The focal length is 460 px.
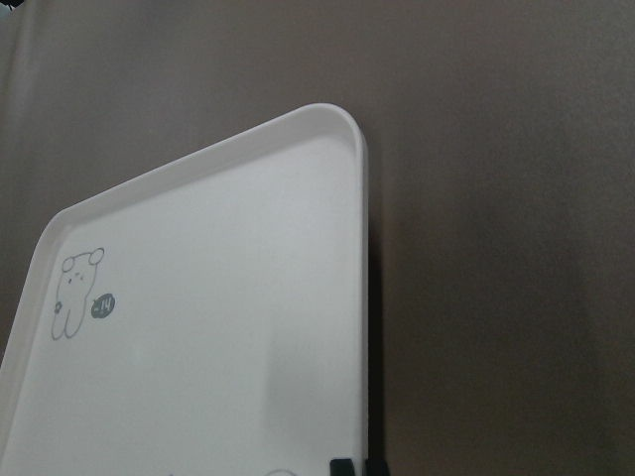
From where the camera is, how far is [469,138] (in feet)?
0.747

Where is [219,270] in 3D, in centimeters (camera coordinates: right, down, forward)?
(-6.0, 2.0, 27.7)

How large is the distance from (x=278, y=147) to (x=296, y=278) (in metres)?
0.087

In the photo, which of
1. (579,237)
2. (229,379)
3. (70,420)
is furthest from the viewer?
(70,420)

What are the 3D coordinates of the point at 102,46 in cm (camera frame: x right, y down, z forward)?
(-21.9, -19.3, 46.4)

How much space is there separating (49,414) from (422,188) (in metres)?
0.302

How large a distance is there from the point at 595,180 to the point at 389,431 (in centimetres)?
14.1

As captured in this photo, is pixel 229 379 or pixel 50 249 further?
pixel 50 249

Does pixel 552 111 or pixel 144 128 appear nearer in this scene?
pixel 552 111

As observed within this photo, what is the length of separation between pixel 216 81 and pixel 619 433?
0.323 metres

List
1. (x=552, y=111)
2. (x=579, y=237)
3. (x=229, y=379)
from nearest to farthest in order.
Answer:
(x=579, y=237) < (x=552, y=111) < (x=229, y=379)

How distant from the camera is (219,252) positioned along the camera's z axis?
0.924 feet

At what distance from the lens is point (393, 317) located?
0.222m

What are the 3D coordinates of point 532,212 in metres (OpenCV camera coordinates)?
(0.094, -0.011, 0.202)

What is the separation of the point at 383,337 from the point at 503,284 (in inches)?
2.39

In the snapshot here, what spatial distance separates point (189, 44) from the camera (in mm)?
382

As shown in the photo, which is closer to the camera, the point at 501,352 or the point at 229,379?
the point at 501,352

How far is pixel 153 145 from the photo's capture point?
1.207 ft

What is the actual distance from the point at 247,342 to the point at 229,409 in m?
0.035

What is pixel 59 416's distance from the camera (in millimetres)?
318

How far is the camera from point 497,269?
20.3cm

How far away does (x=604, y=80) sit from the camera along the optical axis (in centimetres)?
20.2

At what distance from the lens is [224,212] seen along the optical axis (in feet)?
0.954
